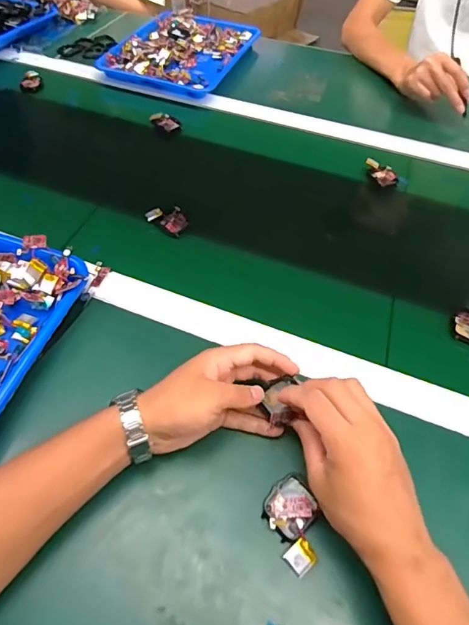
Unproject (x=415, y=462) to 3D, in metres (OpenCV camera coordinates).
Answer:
(0.174, 0.138, 0.468)

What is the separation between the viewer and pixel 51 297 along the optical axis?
481mm

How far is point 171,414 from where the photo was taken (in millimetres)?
372

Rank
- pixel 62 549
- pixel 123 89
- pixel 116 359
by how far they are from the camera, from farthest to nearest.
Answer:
1. pixel 123 89
2. pixel 116 359
3. pixel 62 549

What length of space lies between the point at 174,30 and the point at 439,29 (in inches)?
21.76

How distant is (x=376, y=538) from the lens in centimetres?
33.5

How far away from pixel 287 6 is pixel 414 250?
153.9 centimetres

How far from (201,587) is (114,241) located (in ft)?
1.22

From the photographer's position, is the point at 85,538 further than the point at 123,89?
No

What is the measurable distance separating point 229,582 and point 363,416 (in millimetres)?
167

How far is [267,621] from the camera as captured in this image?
37.4cm

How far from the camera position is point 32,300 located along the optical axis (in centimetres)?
48.1

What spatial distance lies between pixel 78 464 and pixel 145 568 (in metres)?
0.10

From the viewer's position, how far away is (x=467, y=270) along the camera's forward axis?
1184mm

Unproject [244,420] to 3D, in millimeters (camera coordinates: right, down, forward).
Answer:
(8, 94, 434)

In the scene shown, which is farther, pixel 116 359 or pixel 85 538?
pixel 116 359

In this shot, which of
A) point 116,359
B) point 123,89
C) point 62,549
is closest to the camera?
point 62,549

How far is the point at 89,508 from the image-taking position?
15.32 inches

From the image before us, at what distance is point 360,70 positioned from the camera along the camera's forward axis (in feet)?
2.77

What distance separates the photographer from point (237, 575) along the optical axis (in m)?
0.39

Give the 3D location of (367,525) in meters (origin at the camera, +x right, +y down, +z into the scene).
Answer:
(0.090, 0.140, 0.337)

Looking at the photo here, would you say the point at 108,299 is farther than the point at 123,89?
No

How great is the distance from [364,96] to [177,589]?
0.84 m
